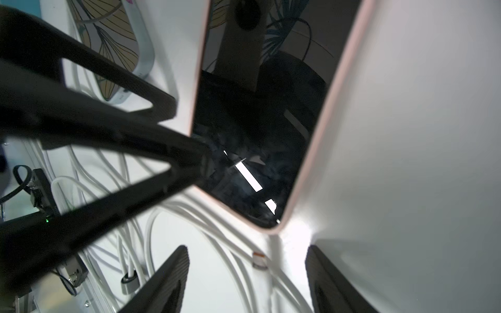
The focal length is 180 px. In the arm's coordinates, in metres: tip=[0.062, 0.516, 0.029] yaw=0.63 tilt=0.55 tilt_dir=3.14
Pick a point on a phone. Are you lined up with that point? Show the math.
Phone: pixel (257, 122)
Where the gripper would land: (260, 236)
Error right in the image: about 0.000 m
Error up in the image: about 0.066 m
Image right, in the arm's axes = (cos(yaw), sin(yaw)) = (cos(0.63), sin(0.63)) = (0.808, 0.589)
Image up, in the arm's axes = (-sin(yaw), cos(yaw)) = (-0.589, 0.808)
Move = error right * image right + error up * image up = 0.000 * (0.808, 0.589) + 0.066 * (-0.589, 0.808) = (-0.039, 0.053) m
Goal = tip + move = (0.062, 0.516) + (-0.039, 0.053) = (0.023, 0.569) m
Distance to move = sqrt((-0.039)^2 + 0.053^2) = 0.066 m
Lined up (within 0.02 m)? 0.066 >= 0.02, so no
